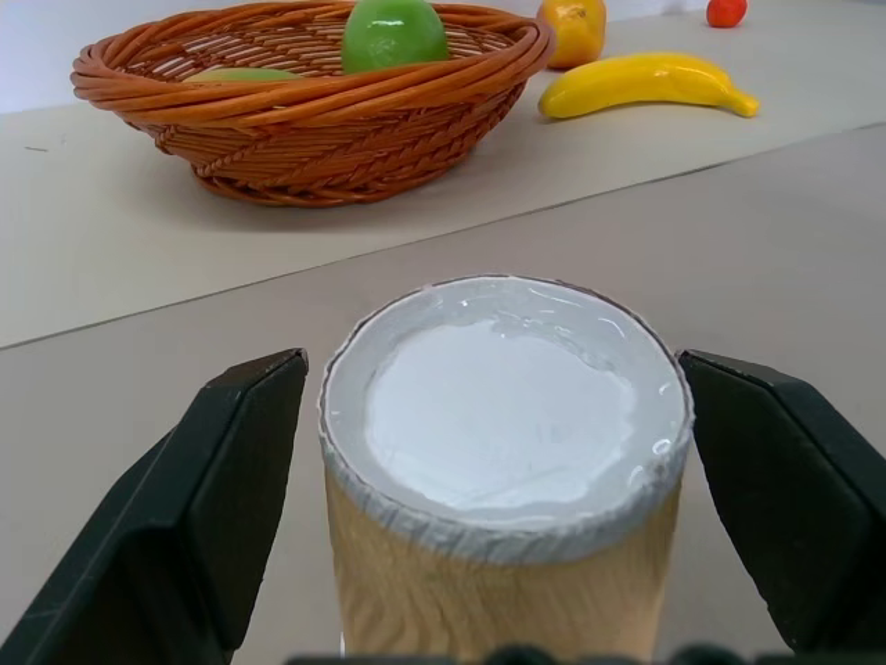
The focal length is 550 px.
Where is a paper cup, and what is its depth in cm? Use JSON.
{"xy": [505, 416], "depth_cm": 7.6}
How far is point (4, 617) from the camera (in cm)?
13.5
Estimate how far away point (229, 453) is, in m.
0.07
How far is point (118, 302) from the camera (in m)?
0.25
